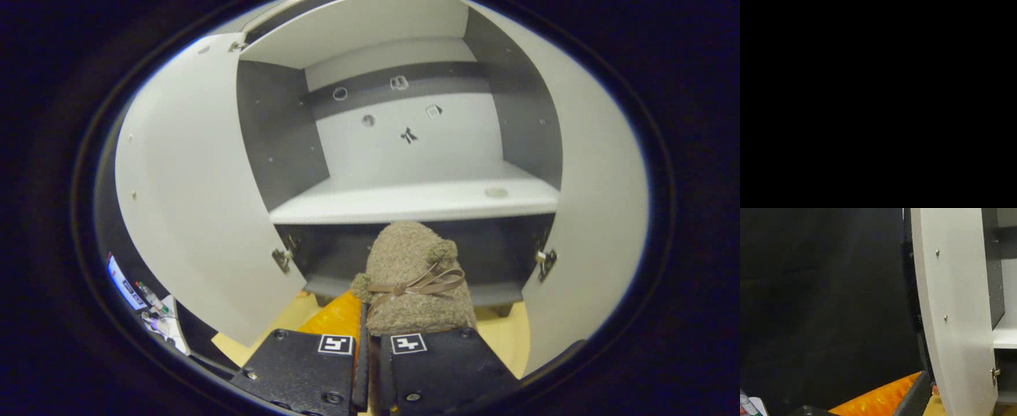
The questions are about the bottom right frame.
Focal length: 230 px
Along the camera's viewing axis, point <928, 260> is 25 centimeters out.
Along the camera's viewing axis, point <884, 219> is 95 centimeters out.
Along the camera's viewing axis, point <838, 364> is 95 centimeters out.
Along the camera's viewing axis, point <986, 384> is 42 centimeters out.
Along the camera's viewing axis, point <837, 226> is 85 centimeters out.
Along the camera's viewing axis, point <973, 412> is 36 centimeters out.
